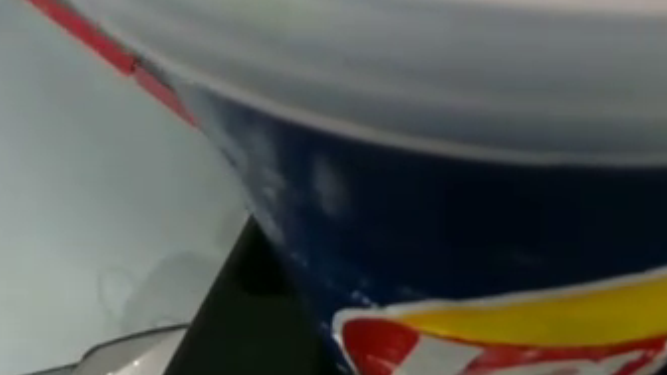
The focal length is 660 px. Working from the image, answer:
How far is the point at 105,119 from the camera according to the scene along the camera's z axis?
1.365 meters

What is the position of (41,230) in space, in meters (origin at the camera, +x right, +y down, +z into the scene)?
(-0.541, 0.077, 1.332)

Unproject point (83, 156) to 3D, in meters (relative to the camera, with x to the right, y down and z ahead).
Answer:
(-0.480, -0.064, 1.356)

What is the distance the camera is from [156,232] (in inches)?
50.30

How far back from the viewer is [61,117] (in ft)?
4.564

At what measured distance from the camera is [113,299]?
126.4 cm

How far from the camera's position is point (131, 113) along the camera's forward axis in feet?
4.438

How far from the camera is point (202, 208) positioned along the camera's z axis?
4.157ft

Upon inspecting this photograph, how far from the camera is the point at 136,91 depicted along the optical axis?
4.472ft

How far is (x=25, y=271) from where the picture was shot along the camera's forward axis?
1315 millimetres

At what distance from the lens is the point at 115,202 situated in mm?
1313

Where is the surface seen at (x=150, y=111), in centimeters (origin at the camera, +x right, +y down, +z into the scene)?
(-35.5, -15.0, 134.4)

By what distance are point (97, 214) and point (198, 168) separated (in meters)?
0.207

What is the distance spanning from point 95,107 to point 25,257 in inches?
12.04
